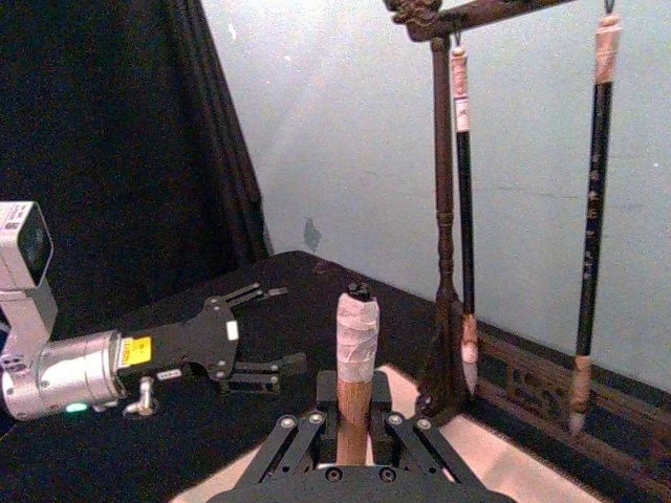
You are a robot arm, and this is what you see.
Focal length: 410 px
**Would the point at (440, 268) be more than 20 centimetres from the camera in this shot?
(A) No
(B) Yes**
B

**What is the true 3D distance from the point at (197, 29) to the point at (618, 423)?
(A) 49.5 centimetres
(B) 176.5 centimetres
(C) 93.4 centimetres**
C

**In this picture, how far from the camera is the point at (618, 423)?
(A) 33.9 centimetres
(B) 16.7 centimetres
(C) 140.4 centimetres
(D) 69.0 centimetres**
A

